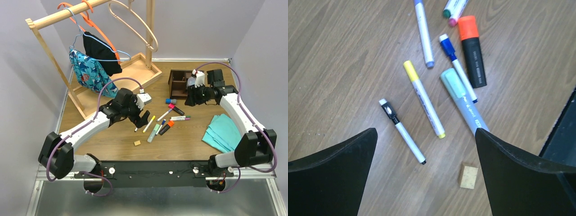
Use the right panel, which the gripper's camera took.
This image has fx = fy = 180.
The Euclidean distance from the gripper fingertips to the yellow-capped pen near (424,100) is 0.112 meters.
